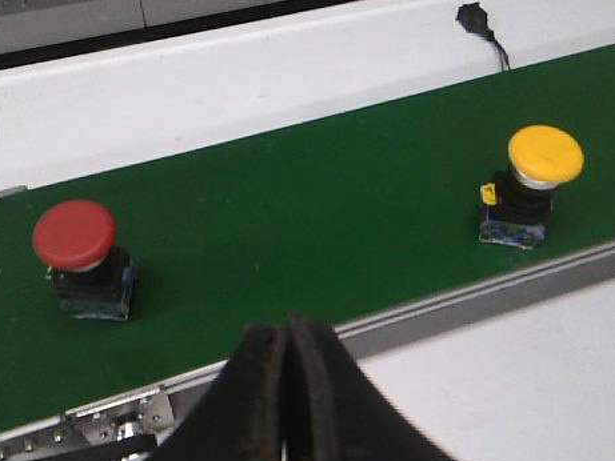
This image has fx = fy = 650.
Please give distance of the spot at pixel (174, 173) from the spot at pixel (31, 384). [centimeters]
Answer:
Roughly 15 centimeters.
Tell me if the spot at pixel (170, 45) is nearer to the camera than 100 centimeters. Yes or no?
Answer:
Yes.
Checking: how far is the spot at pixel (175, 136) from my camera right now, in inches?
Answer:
Roughly 20 inches.
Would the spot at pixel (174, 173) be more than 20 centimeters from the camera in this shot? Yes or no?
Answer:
Yes.
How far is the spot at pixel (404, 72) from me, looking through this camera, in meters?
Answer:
Roughly 0.57 meters.
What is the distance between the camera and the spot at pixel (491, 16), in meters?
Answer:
Roughly 0.61 meters.
